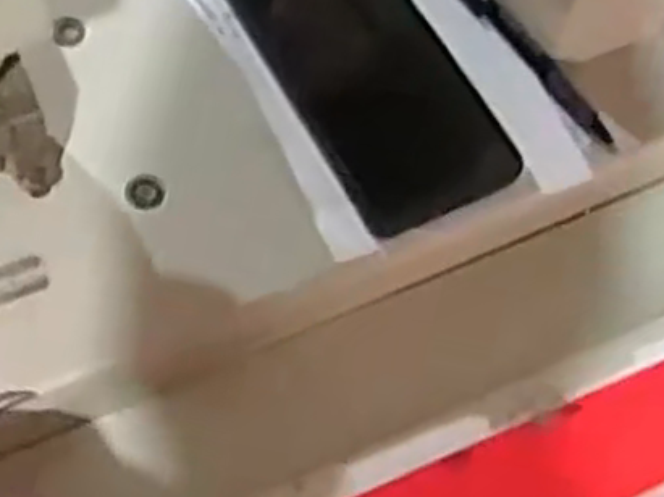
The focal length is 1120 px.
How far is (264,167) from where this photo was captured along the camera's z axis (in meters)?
0.505

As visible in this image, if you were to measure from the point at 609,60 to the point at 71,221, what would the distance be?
26.4 centimetres

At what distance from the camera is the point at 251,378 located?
1.664ft

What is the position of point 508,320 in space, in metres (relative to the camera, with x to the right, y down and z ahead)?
(0.082, 0.034, 0.538)

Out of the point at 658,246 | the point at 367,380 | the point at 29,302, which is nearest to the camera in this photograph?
the point at 29,302

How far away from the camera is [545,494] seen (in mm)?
499

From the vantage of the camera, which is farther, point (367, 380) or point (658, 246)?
point (658, 246)

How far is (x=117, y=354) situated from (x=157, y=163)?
91 millimetres

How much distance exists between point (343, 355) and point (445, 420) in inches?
2.10

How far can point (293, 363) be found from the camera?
0.508 meters

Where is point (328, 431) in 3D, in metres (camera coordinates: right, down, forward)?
(-0.002, 0.081, 0.499)

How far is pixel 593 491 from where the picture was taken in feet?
1.644

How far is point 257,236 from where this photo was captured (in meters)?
0.489

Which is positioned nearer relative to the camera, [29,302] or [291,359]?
[29,302]

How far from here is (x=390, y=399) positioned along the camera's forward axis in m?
0.507

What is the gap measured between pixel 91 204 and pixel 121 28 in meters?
0.103

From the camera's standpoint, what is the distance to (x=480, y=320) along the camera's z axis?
53.4 centimetres

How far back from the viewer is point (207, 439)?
0.497 meters

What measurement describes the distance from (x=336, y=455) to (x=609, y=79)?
0.218m

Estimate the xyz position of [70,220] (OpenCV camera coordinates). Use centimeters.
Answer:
(-11.4, -1.2, 48.0)

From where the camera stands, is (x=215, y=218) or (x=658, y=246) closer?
(x=215, y=218)

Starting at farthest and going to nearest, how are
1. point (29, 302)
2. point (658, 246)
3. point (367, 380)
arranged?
1. point (658, 246)
2. point (367, 380)
3. point (29, 302)

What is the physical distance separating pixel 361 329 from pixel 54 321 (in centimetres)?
14.1
